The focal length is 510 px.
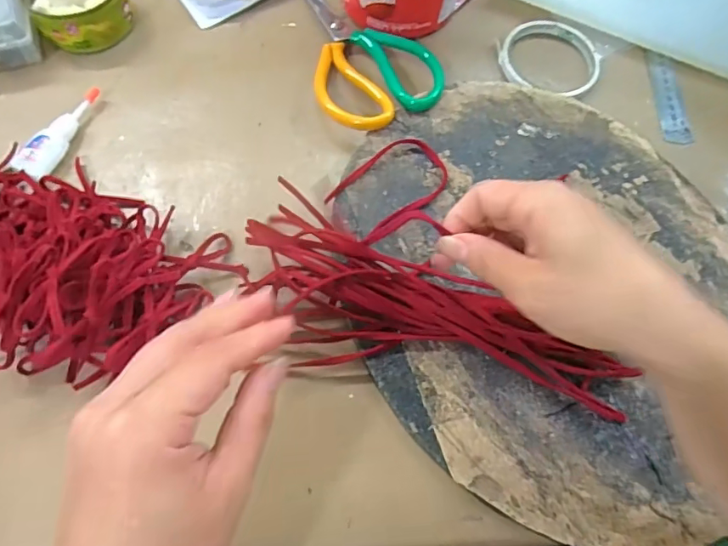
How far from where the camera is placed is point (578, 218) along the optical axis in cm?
23.4

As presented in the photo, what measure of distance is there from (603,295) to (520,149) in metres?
0.205

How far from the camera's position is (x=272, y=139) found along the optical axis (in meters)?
0.413

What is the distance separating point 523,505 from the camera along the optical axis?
0.306m

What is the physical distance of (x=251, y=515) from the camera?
298 mm

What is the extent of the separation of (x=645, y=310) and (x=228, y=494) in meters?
0.188

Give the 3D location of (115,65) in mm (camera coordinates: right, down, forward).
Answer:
(-219, -183, 436)

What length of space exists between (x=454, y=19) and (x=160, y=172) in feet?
0.978

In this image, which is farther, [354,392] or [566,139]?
[566,139]

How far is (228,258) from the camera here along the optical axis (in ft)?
1.238

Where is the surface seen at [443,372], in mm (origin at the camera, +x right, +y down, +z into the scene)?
(52, 65, 334)

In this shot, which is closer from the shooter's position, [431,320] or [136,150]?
[431,320]

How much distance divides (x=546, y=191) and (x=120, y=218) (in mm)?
298

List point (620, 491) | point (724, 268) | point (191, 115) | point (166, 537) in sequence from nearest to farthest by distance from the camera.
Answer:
point (166, 537)
point (620, 491)
point (724, 268)
point (191, 115)

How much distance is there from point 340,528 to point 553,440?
0.142 meters

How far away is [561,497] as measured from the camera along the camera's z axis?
310 mm

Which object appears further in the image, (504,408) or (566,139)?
(566,139)

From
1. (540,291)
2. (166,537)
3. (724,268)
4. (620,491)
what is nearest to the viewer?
(166,537)

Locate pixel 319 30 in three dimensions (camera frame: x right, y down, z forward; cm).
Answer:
(-4.0, -21.7, 44.8)

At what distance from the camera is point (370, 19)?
44.1cm

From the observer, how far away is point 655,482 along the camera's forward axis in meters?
0.317

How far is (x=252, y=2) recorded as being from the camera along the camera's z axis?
0.455 meters
